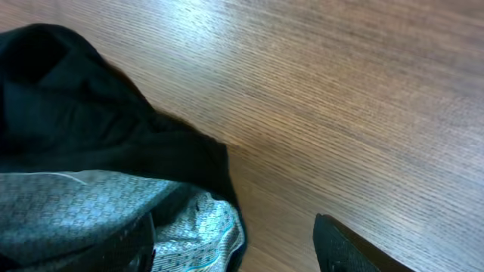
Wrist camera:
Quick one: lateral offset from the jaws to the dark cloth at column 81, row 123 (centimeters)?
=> 12.9 centimeters left
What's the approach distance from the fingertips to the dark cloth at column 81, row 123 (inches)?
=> 4.3 inches
